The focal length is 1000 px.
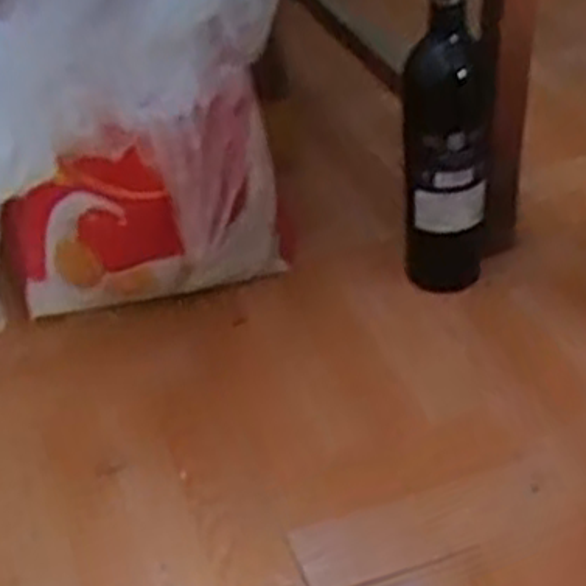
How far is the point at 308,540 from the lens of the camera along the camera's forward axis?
2.402ft

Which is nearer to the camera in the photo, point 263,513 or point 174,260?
point 263,513

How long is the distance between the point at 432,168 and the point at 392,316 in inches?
6.19

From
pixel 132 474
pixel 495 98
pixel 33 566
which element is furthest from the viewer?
pixel 495 98

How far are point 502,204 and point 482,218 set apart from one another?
3.4cm

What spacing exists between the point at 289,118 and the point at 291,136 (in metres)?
0.022

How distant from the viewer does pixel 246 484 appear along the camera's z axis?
2.613 feet

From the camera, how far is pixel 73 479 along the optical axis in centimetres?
80.4

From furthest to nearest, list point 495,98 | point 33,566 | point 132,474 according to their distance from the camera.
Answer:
point 495,98 → point 132,474 → point 33,566

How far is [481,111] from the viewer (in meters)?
0.887

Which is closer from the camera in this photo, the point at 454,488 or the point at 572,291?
the point at 454,488

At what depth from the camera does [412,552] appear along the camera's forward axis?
711 millimetres

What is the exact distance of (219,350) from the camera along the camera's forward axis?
94.3 cm

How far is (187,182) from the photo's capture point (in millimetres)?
822

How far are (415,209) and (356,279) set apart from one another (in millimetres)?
112

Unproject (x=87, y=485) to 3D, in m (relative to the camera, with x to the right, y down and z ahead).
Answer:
(-0.167, 0.157, 0.801)

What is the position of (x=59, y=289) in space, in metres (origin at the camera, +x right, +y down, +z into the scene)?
(-0.225, -0.003, 0.957)

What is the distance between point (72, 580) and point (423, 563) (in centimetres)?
25.3

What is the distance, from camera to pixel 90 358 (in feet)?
3.048

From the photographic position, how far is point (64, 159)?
823mm

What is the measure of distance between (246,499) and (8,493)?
197 mm

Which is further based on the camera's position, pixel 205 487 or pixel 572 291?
pixel 572 291

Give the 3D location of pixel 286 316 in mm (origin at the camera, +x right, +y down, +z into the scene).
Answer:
(-6, 23, 983)
